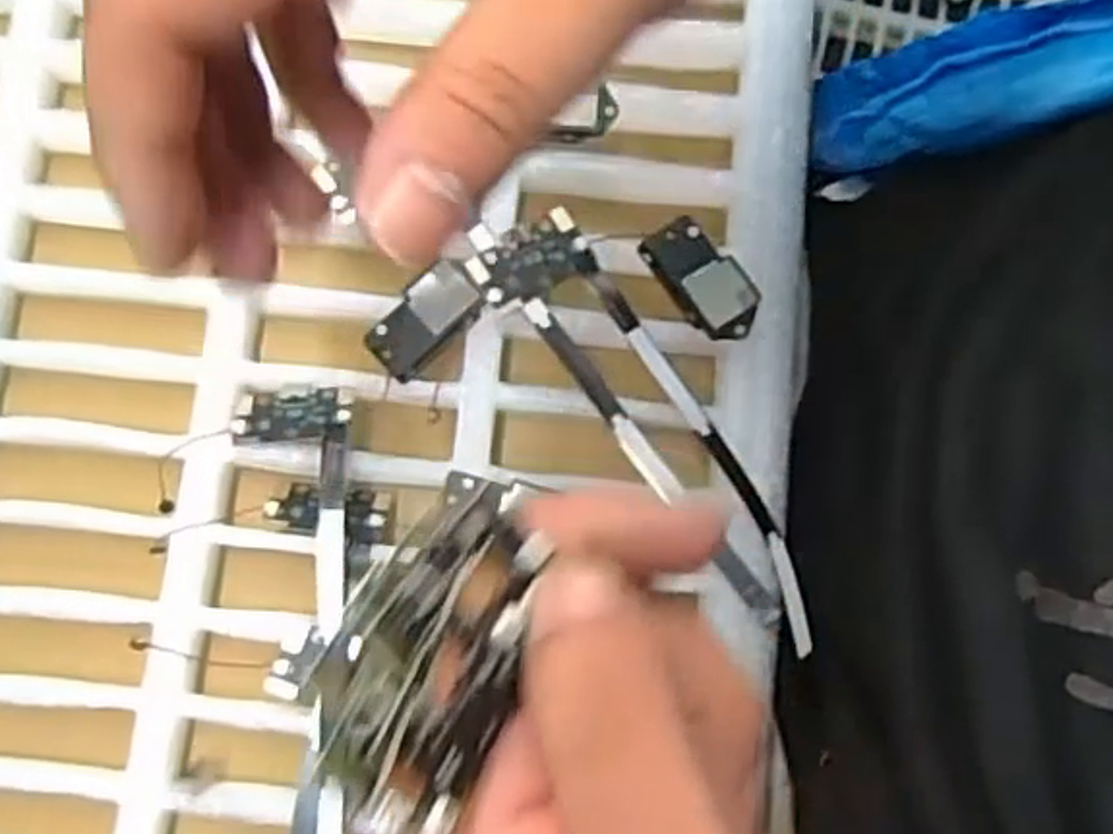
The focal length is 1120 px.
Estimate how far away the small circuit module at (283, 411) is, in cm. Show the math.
Endpoints: (234, 416), (352, 413)
Real size ≈ 3.5 cm
Size in the image = √((352 - 234)² + (416 - 413)²) = 118 px
Depth = focal length × real size / size in the image = 1120 × 3.5 / 118 = 33.2 cm
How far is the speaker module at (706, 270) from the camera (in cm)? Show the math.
Endpoints: (661, 226), (744, 337)
Real size ≈ 4.1 cm
Size in the image = √((744 - 661)² + (337 - 226)²) = 139 px
Depth = focal length × real size / size in the image = 1120 × 4.1 / 139 = 33.0 cm
